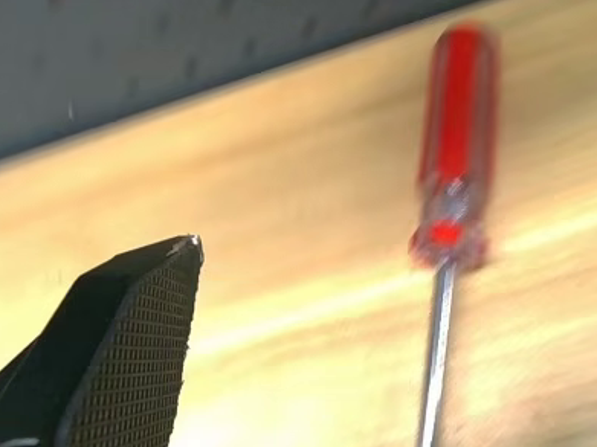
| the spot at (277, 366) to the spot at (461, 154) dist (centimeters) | 9 |
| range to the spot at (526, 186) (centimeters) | 19 |
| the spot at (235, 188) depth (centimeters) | 22 |
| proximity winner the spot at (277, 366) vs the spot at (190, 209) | spot at (277, 366) |
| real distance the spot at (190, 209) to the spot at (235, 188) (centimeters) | 2 |
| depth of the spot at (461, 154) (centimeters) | 18 |
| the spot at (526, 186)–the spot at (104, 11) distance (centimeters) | 15 |
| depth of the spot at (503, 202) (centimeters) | 19 |
